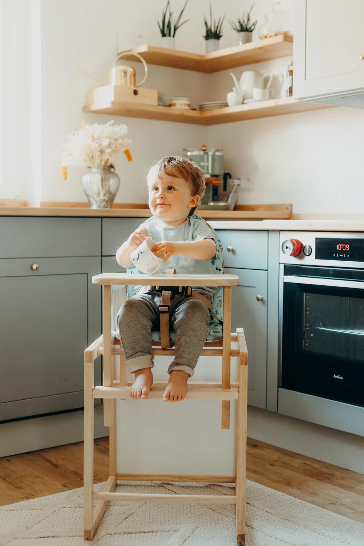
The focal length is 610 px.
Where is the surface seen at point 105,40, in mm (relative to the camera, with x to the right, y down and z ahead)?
(-388, -1170, 3074)

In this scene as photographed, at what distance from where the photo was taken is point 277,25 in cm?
291

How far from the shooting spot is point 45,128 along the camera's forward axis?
2896mm

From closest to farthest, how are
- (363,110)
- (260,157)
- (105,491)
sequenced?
(105,491) < (363,110) < (260,157)

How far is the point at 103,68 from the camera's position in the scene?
3.08 metres

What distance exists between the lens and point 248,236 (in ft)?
8.19

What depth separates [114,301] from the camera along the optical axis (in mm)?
1901

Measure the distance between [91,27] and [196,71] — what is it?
69cm

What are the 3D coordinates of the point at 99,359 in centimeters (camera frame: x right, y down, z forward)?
(-34, 36, 253)

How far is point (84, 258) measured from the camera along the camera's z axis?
8.14ft

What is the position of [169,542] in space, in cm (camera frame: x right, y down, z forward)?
(-3, 75, 169)

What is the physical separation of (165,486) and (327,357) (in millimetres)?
743

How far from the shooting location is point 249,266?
2510 millimetres

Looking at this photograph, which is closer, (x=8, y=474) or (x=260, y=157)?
(x=8, y=474)

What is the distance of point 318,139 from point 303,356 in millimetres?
1155

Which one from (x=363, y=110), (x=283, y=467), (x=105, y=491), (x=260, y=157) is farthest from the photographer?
(x=260, y=157)

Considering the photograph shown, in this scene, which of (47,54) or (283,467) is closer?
(283,467)

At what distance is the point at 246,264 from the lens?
2.52 meters

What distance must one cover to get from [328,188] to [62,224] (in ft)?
4.22

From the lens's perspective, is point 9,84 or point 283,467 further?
point 9,84

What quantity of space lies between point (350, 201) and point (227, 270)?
0.69 m

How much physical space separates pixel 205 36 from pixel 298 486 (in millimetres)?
2324

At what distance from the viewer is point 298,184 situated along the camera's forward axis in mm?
3037
